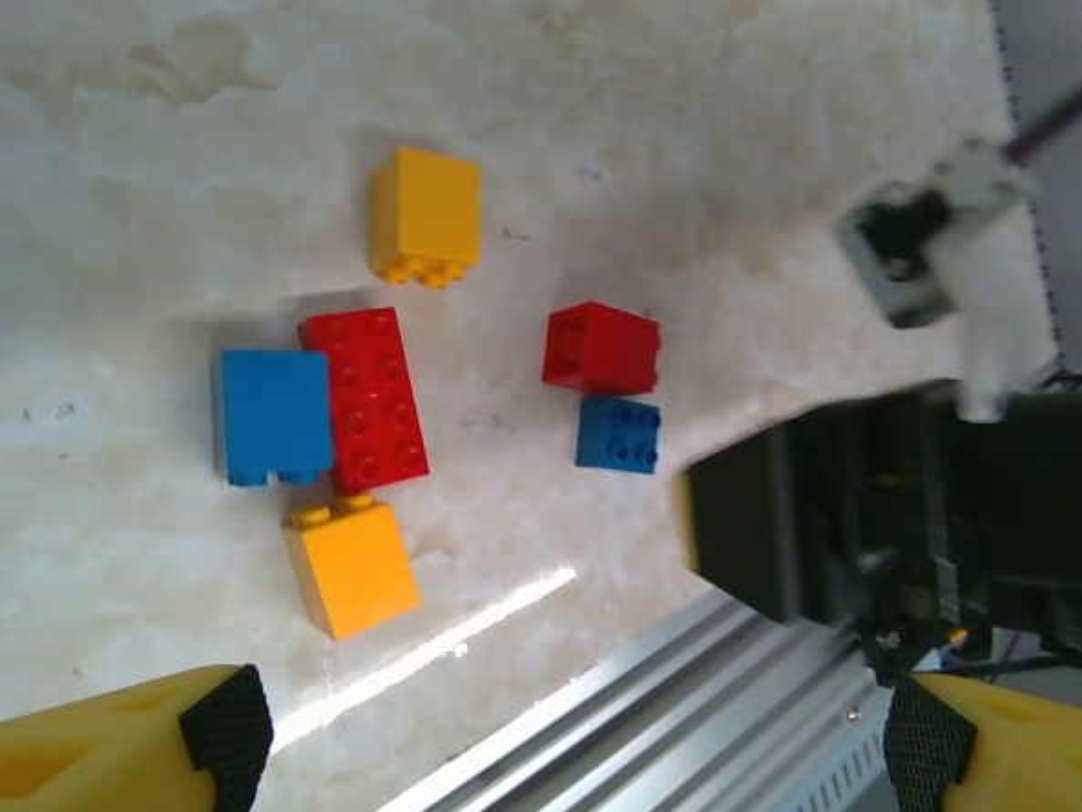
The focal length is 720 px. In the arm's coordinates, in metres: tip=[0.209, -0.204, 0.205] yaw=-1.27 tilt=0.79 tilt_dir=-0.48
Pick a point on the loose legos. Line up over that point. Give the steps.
Loose legos: pixel (365, 400)
Where the gripper would land: (259, 571)
Gap right in the image ≈ 0.029 m
Gap up in the image ≈ 0.061 m
Image right, in the arm's axes = (cos(yaw), sin(yaw)) = (cos(-1.27), sin(-1.27)) = (0.296, -0.955)
Image up, in the arm's axes = (-sin(yaw), cos(yaw)) = (0.955, 0.296)
Move = gap right * image right + gap up * image up = 0.029 * (0.296, -0.955) + 0.061 * (0.955, 0.296) = (0.067, -0.010) m
Goal = tip + move = (0.209, -0.204) + (0.067, -0.010) = (0.276, -0.214) m
Length of the move = sqrt(0.067^2 + (-0.010)^2) = 0.068 m
Lined up before the move (within 0.02 m)? 0.068 >= 0.02, so no
